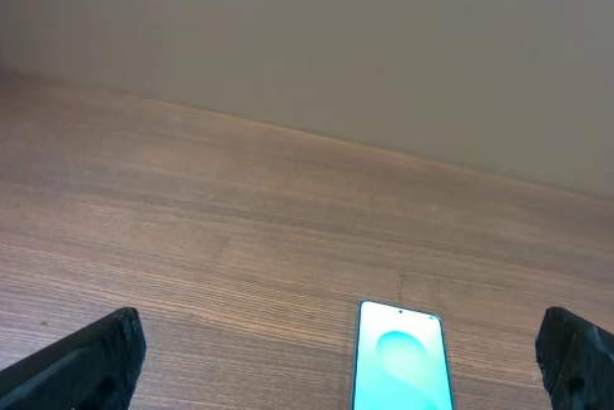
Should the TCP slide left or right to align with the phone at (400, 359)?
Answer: Right.
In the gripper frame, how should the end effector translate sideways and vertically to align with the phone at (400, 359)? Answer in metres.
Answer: Right by 0.041 m; down by 0.170 m.
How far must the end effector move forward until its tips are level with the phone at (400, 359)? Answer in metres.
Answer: 0.137 m.
